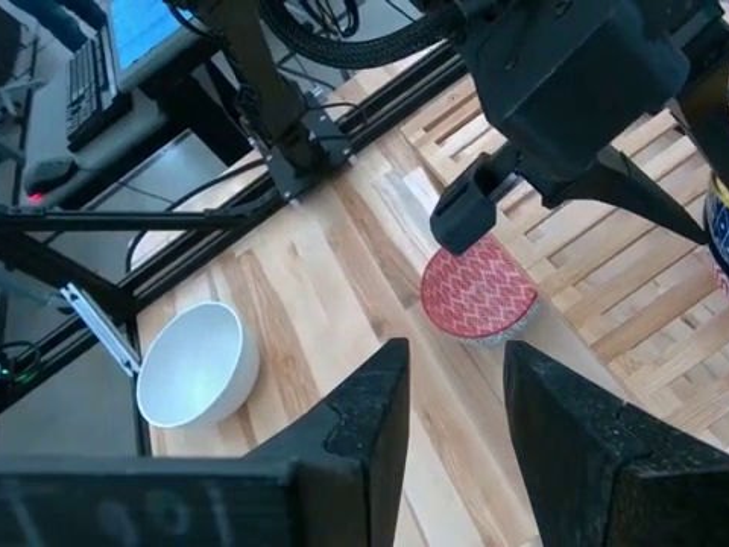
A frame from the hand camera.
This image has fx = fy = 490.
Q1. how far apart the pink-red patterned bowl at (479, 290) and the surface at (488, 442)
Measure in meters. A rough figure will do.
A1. 0.14

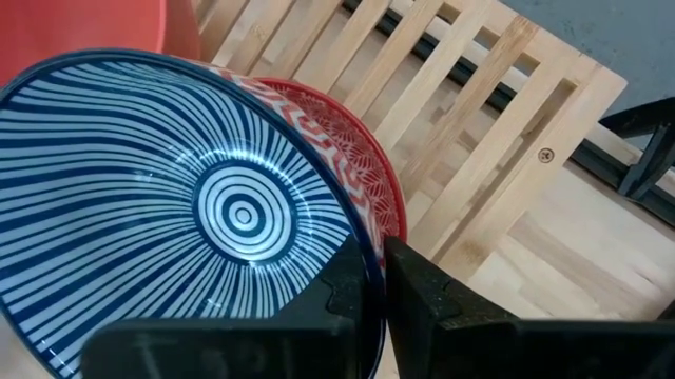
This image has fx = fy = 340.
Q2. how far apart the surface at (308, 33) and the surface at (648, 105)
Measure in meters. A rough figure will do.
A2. 0.37

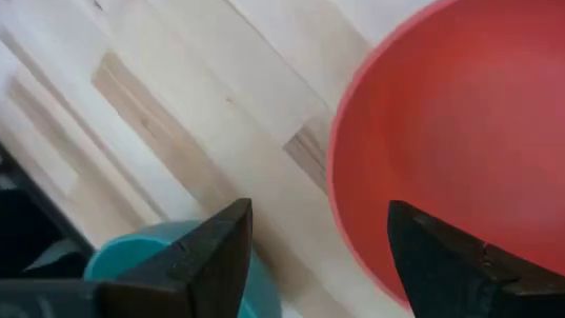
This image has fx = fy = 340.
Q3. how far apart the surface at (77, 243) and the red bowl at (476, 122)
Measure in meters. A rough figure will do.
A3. 0.36

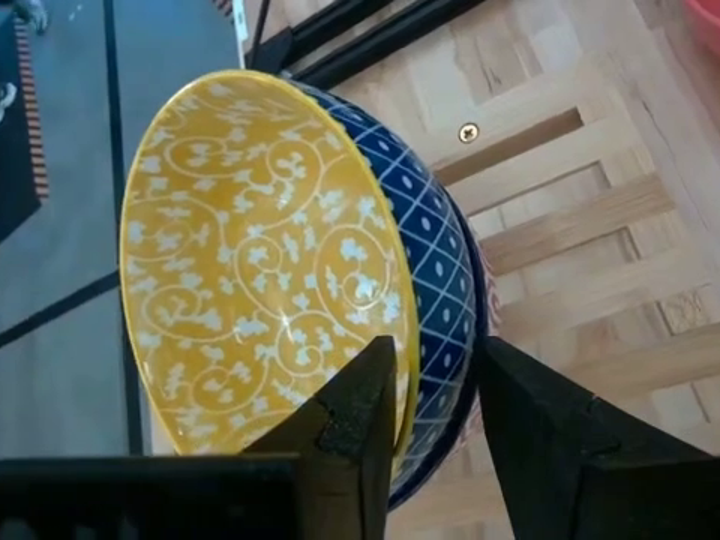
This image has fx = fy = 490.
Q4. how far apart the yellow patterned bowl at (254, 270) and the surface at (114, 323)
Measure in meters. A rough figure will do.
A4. 1.91

